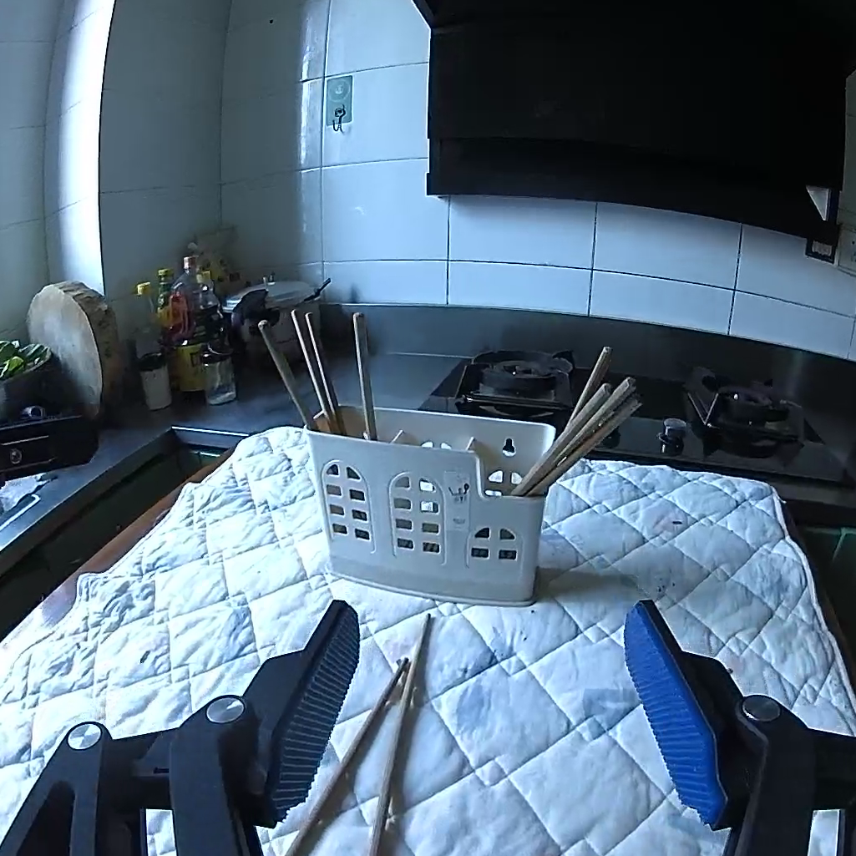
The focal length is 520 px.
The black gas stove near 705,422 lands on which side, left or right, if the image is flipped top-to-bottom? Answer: right
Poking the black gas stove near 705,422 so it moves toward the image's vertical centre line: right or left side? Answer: right
